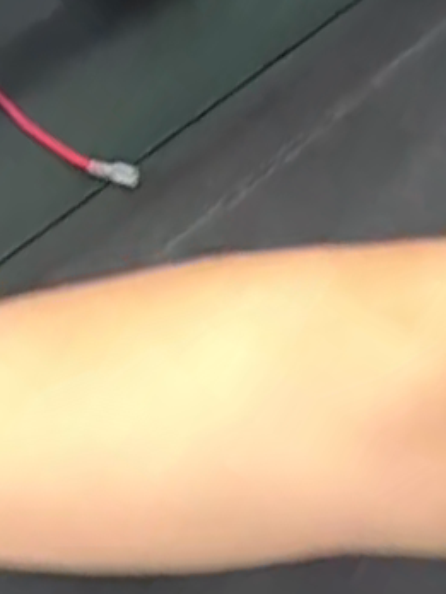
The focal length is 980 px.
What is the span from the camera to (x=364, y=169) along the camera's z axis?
0.463 m

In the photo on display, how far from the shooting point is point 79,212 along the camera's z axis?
17.14 inches

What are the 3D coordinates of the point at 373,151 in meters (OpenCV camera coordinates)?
(0.072, -0.070, 0.465)

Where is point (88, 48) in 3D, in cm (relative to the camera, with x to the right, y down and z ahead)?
(-7.0, -12.9, 50.3)

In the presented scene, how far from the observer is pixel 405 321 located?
24.1 centimetres

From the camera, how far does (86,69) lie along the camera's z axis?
506mm

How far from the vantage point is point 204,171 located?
1.516 feet

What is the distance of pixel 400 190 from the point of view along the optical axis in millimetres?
467

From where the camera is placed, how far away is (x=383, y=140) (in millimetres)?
465

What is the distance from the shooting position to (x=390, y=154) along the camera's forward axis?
0.465 metres

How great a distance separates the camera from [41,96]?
485 millimetres
